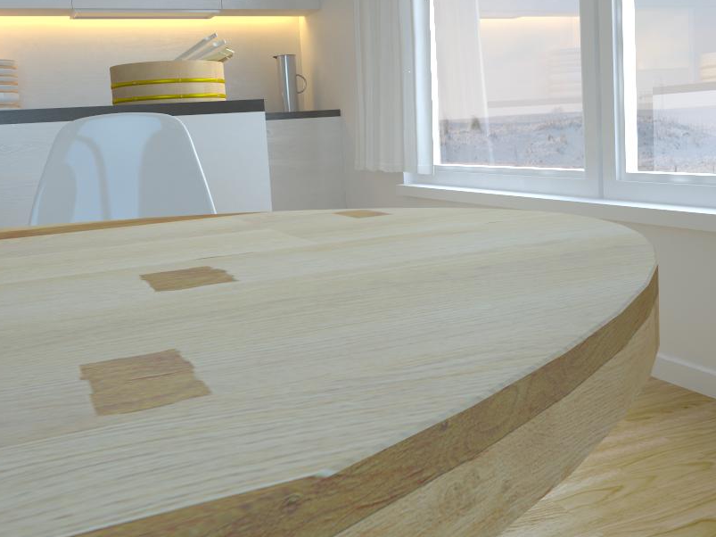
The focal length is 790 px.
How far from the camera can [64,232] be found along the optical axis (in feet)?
3.47

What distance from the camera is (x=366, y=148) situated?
3965 millimetres

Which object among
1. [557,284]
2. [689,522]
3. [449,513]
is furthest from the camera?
[689,522]

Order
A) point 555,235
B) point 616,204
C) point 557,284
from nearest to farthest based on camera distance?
1. point 557,284
2. point 555,235
3. point 616,204

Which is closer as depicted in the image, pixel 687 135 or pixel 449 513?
pixel 449 513

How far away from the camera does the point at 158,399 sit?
1.19 feet

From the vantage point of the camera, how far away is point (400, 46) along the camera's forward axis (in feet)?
11.7

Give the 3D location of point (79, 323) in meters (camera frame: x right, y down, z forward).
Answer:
(-0.18, 0.04, 0.52)

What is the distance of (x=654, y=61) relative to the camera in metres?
2.45

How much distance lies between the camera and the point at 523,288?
540mm

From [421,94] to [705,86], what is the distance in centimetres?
144

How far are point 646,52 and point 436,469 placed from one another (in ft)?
8.07

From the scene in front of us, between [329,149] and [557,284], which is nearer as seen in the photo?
[557,284]

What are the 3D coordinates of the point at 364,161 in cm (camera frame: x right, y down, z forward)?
(3, -56, 414)

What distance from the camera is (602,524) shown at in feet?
5.45

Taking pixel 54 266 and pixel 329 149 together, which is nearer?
pixel 54 266

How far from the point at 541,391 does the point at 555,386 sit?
14 mm

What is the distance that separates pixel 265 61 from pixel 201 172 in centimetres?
351

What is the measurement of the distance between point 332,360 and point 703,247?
83.8 inches

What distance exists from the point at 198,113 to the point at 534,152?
4.45ft

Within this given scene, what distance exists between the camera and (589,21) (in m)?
2.65

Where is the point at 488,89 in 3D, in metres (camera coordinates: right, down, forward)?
(0.55, -0.76, 3.31)

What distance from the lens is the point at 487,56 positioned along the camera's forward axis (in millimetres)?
3282
